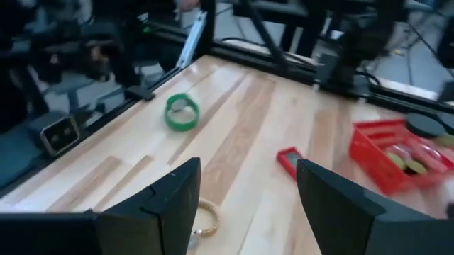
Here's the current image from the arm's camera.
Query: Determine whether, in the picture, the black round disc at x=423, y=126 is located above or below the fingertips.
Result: above
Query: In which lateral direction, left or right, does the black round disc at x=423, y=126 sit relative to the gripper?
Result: right
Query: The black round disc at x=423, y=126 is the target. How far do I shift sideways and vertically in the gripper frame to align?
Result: right by 9.8 in and down by 1.9 in
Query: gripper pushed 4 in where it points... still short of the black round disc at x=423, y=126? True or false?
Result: true
